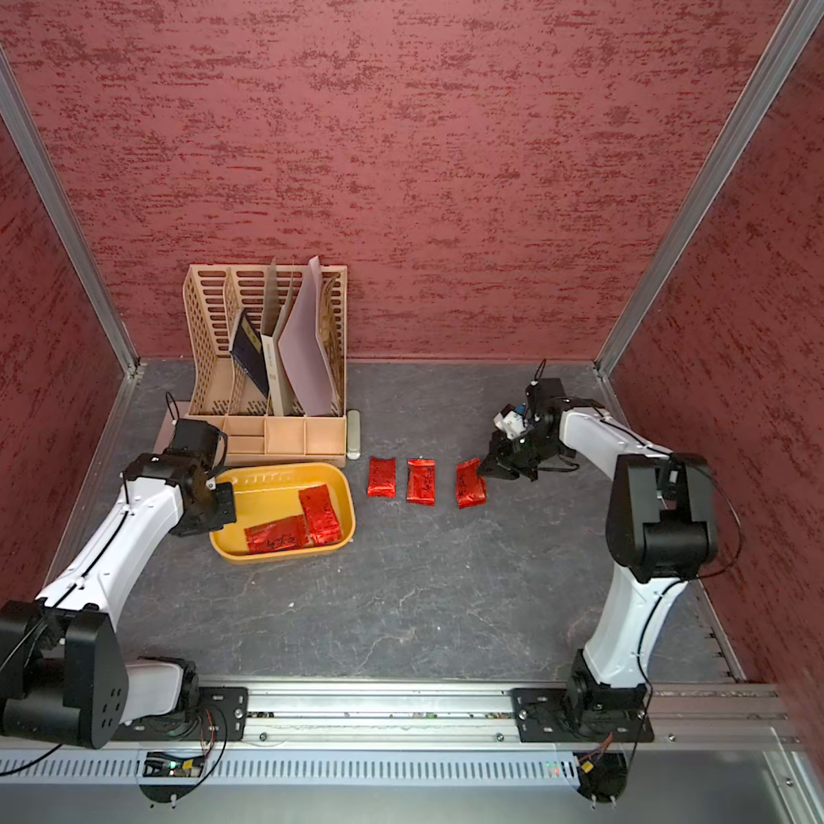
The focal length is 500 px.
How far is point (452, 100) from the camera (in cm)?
80.9
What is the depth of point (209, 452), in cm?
70.7
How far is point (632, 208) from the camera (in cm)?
96.1
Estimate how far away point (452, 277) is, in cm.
108.1
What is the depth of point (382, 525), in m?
0.959
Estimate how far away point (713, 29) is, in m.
0.744
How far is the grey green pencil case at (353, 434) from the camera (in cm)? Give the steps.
Real size ≈ 11.1 cm
Endpoints: (353, 408), (353, 459)
Size in pixels = 459 - 408 = 51 px
Distance from the camera = focal length * real size / size in pixels = 500 * 11.1 / 51 = 108.8 cm
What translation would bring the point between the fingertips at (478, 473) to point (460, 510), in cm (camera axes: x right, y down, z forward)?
-3.8, 7.2, -0.8
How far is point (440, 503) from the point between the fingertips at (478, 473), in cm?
9.7
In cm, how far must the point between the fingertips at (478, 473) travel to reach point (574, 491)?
20.9
